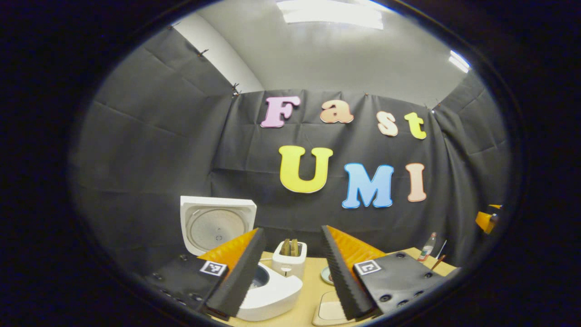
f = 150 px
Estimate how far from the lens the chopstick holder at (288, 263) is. 43.1 cm
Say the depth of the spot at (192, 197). 35.9 cm
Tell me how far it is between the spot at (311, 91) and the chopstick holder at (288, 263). 133.2 cm
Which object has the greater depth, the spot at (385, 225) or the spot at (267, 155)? The spot at (267, 155)
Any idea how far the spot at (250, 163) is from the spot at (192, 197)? 66.9 cm
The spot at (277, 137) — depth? 102.8 cm
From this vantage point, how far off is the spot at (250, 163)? 101.7 cm
